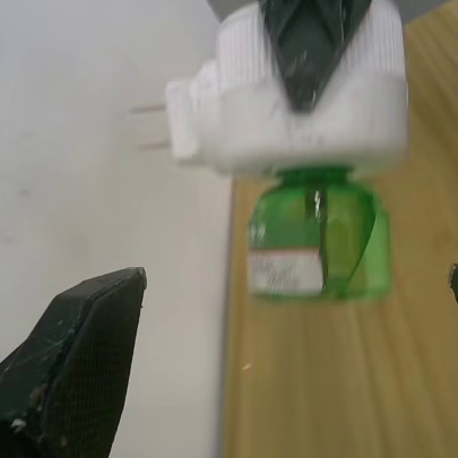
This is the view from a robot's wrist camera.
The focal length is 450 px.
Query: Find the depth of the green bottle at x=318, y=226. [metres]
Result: About 0.111 m.
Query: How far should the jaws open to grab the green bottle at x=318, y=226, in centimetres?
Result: About 3.7 cm.
